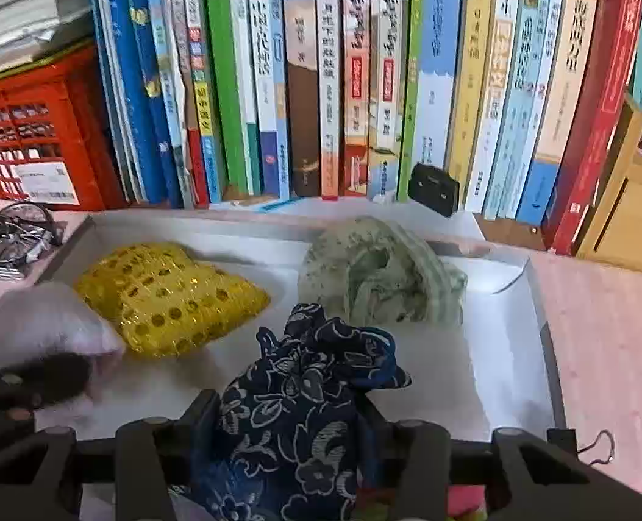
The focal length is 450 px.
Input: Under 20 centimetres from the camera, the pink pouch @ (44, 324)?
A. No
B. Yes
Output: B
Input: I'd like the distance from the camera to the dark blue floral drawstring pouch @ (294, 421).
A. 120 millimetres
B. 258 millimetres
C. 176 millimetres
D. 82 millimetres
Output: A
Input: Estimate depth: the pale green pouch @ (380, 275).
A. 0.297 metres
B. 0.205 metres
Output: B
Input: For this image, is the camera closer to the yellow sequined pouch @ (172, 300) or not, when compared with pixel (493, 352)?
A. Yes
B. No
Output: A
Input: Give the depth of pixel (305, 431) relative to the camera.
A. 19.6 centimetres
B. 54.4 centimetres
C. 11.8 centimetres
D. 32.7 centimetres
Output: C
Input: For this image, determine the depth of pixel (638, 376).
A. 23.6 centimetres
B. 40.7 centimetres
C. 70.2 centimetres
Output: A
